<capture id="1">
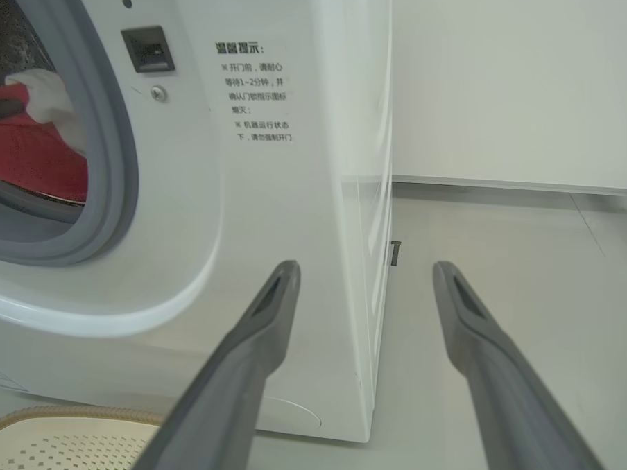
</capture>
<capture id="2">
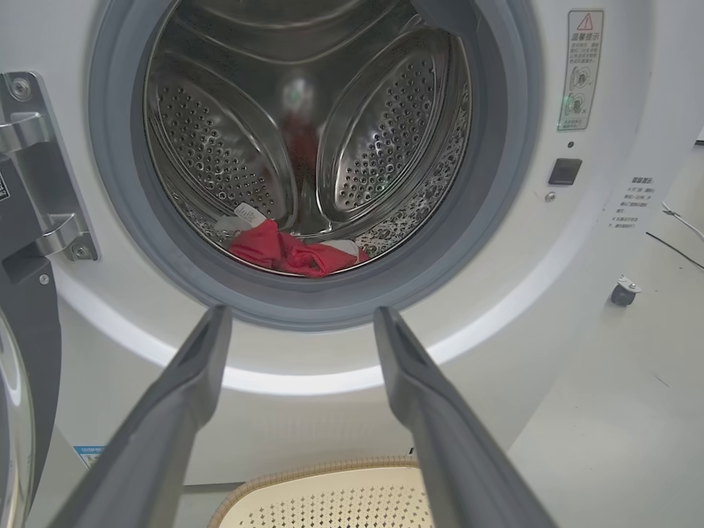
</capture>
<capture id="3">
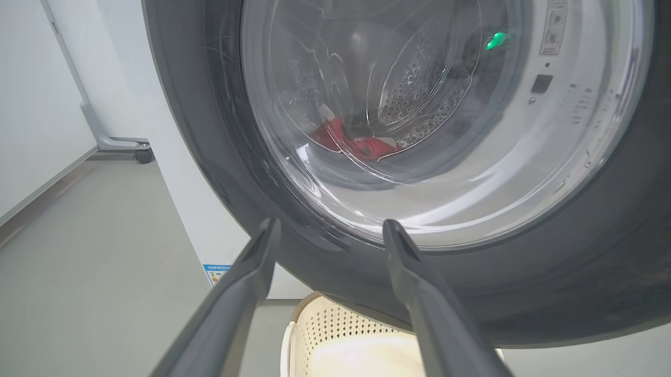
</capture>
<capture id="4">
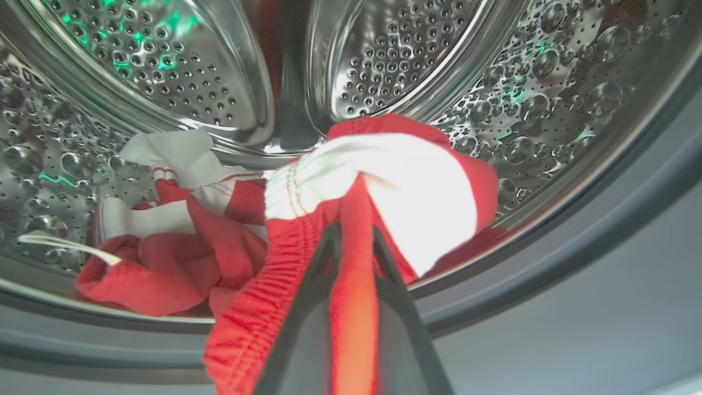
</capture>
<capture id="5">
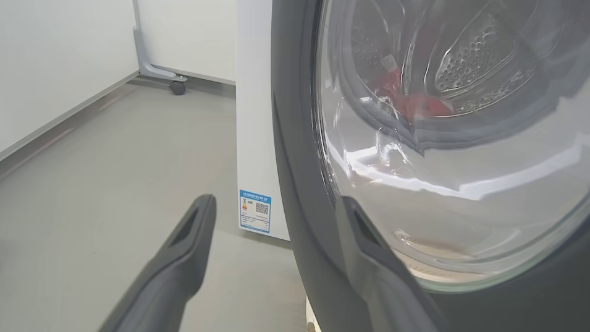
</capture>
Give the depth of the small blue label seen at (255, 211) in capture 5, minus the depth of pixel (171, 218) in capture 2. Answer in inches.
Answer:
12.0in
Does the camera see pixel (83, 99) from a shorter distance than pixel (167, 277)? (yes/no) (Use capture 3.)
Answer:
no
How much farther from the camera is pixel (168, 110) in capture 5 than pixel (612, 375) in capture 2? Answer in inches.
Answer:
10.6in
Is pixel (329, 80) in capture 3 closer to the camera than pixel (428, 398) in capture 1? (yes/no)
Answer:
yes
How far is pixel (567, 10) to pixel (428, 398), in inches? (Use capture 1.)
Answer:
25.4in
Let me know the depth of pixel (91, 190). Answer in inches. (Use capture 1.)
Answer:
9.3in
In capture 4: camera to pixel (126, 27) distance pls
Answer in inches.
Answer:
11.4in
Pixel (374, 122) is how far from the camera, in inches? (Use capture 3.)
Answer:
14.6in
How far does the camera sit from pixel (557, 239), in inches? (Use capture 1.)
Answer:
25.6in
